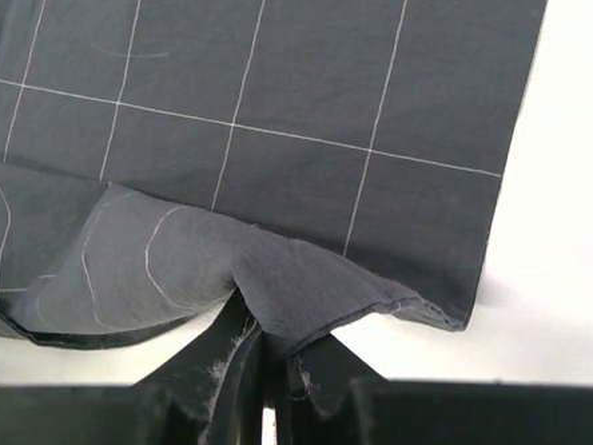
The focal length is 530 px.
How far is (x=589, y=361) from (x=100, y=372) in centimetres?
28.9

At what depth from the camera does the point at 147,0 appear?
0.352m

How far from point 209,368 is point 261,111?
25.7 cm

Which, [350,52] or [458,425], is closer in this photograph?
[458,425]

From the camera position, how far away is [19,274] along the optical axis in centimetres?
36.4

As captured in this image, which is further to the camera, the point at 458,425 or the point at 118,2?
the point at 118,2

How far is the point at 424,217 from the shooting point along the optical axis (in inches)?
11.47

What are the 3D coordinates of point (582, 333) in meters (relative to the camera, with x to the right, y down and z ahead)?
(0.144, 0.056, 0.265)

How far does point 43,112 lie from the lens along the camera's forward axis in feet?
1.213

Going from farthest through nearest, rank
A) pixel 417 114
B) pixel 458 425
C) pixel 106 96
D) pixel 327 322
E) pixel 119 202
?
pixel 106 96
pixel 119 202
pixel 417 114
pixel 327 322
pixel 458 425

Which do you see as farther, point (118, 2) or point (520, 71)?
point (118, 2)

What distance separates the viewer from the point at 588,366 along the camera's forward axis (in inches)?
10.37

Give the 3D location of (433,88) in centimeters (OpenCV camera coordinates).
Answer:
(7.6, -7.5, 29.6)

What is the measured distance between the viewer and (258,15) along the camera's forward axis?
0.329 meters

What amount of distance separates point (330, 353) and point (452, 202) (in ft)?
0.705

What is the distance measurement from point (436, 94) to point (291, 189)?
0.320 ft

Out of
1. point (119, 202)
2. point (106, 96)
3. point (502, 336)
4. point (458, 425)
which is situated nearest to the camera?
point (458, 425)

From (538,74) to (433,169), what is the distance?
0.073m

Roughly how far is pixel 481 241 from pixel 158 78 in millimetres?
226

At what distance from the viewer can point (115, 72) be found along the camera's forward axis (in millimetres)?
355

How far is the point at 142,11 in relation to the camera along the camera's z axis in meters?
0.353

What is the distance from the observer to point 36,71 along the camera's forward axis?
0.374 m

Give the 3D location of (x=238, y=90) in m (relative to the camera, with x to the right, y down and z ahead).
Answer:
(-0.036, -0.083, 0.328)
